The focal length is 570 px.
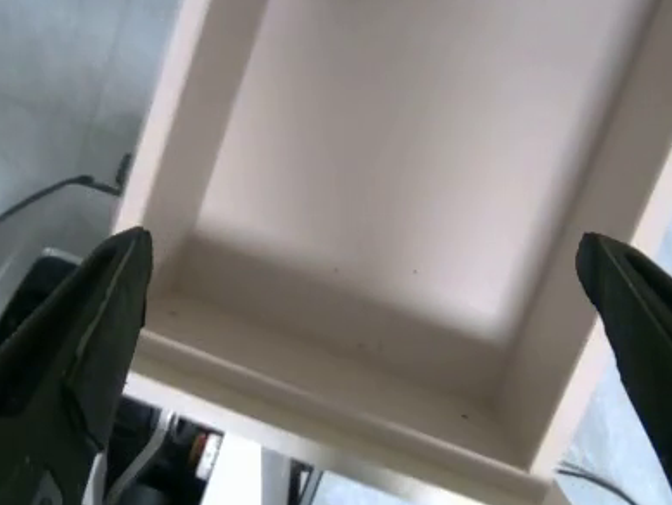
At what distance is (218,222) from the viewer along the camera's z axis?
524 mm

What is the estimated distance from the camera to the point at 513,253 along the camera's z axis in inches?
20.19

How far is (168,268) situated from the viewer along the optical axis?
49.2 cm

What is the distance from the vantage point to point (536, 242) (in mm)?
511

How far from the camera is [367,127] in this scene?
50.9cm

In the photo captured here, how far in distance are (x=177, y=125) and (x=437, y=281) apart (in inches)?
10.40

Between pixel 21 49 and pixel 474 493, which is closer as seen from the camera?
pixel 474 493

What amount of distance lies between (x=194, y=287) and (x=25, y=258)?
0.965 ft

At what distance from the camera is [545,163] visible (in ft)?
1.65

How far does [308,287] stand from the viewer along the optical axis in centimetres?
52.4

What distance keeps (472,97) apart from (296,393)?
0.978 ft

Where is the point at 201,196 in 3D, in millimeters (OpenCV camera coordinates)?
(-124, -51, 512)

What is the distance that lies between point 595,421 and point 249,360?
68.4 centimetres

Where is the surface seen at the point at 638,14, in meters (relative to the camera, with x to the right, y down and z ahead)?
(0.250, -0.197, 0.471)

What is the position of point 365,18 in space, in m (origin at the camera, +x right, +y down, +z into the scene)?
(0.024, -0.204, 0.493)

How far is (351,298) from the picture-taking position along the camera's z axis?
1.713ft

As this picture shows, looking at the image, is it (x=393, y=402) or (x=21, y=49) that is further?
(x=21, y=49)

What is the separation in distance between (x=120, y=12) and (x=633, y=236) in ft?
2.68

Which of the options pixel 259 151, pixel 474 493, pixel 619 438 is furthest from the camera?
pixel 619 438

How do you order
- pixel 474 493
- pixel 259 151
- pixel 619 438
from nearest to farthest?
pixel 474 493 → pixel 259 151 → pixel 619 438

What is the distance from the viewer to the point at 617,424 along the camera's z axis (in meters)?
0.87

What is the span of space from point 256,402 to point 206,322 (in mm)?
111

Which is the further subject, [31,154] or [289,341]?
[31,154]
